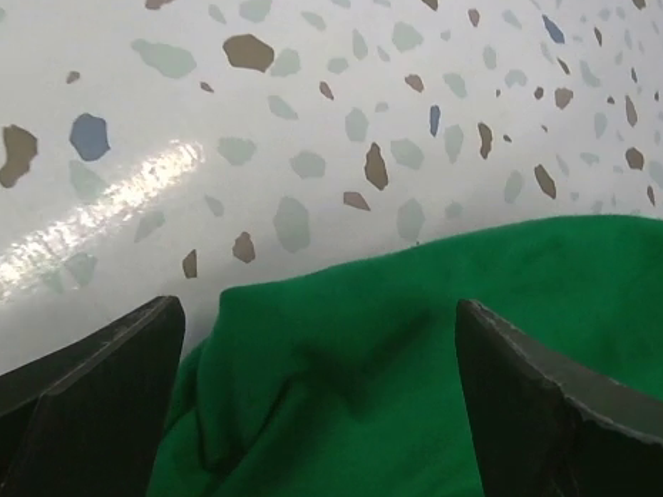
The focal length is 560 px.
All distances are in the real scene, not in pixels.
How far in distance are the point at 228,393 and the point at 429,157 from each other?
0.142 m

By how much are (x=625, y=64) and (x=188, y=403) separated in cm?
35.4

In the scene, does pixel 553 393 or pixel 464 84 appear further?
pixel 464 84

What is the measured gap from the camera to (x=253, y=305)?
0.579 feet

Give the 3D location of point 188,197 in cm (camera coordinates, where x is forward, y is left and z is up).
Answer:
(19.4, 4.9, 1.8)

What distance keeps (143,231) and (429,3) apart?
0.187 m

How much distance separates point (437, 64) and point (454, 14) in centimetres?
3.6

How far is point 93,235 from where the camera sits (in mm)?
176

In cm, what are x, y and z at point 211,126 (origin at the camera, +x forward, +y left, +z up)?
(20.3, 4.4, 4.5)

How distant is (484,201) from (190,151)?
0.145 meters

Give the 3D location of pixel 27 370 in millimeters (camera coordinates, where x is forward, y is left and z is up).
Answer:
(95, 51, -20)

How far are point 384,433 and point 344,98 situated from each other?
0.136 m

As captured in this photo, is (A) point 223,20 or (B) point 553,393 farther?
(A) point 223,20

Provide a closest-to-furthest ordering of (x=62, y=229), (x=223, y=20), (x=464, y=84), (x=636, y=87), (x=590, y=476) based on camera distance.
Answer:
1. (x=590, y=476)
2. (x=62, y=229)
3. (x=223, y=20)
4. (x=464, y=84)
5. (x=636, y=87)

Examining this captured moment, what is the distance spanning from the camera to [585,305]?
184 mm

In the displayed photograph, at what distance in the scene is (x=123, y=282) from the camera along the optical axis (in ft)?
0.587

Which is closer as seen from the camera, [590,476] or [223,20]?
[590,476]

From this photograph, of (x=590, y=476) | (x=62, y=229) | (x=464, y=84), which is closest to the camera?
(x=590, y=476)

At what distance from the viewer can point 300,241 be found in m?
0.214

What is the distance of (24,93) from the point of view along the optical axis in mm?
172

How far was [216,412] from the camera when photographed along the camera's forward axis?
0.176 m

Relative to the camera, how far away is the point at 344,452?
0.598 feet

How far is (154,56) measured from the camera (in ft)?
0.642
